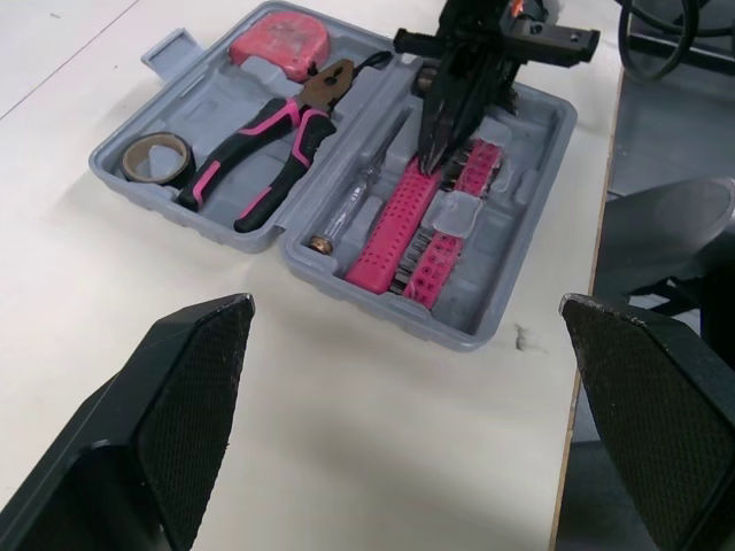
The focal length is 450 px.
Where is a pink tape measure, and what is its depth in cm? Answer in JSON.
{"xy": [278, 40], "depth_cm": 31.7}
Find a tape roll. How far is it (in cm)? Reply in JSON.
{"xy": [155, 155], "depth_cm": 27.2}
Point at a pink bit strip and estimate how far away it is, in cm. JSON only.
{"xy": [434, 269], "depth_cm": 24.0}
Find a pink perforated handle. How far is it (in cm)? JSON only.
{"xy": [395, 218], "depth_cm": 24.9}
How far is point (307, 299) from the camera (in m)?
0.24
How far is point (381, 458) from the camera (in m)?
0.20
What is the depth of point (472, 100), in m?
0.25
